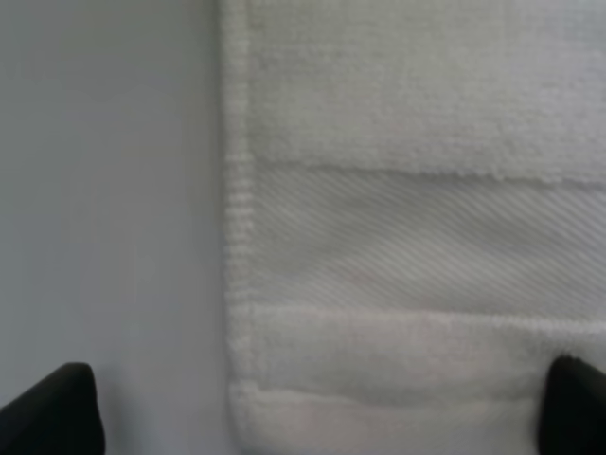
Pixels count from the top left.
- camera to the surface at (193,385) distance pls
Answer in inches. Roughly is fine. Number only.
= 5
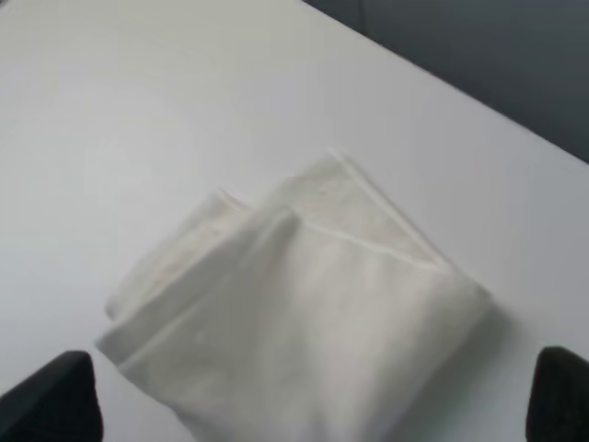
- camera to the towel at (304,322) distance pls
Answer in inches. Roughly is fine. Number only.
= 14
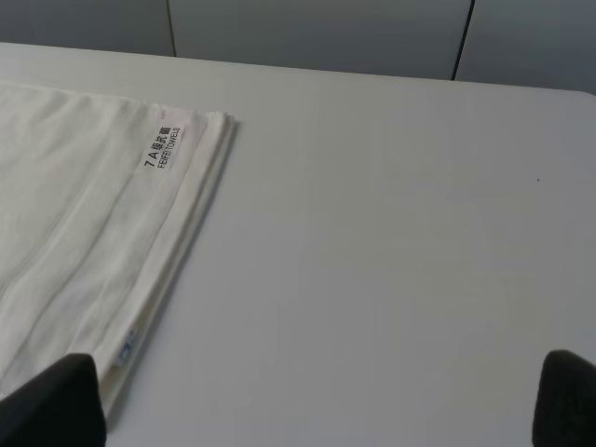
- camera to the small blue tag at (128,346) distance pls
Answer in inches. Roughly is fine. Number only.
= 16
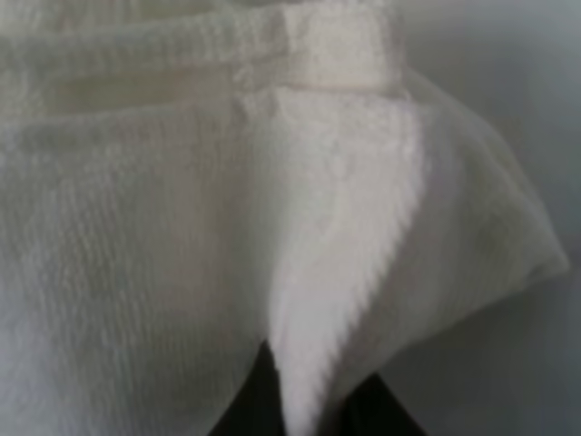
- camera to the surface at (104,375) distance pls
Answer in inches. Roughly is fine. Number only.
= 4
